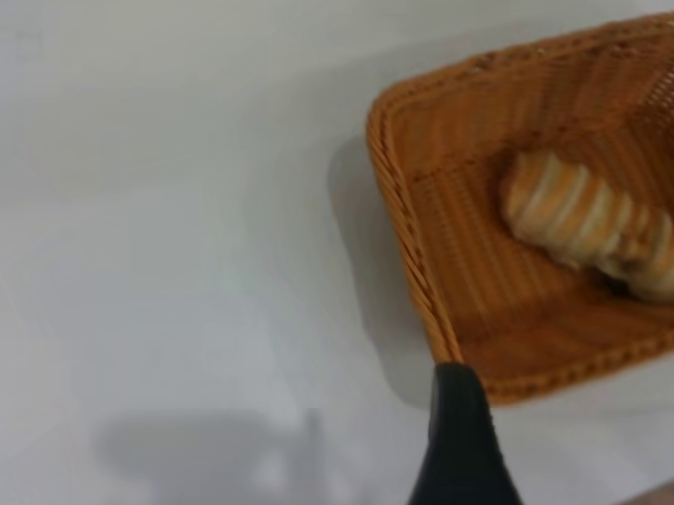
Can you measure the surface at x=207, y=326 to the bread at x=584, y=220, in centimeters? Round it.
The distance separating the surface at x=207, y=326 and the bread at x=584, y=220 is roughly 25 cm.
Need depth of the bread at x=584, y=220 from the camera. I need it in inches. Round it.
Relative to the camera, the bread at x=584, y=220 sits at a depth of 17 in.
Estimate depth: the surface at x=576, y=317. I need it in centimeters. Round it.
From the viewpoint of this photo, the surface at x=576, y=317 is 45 cm away.
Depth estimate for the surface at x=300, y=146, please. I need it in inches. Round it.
Along the camera's viewing axis, the surface at x=300, y=146 is 19 in out.
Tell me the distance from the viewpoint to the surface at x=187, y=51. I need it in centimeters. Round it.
Looking through the camera, the surface at x=187, y=51 is about 47 cm away.
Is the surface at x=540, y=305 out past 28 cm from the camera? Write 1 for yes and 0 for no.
1
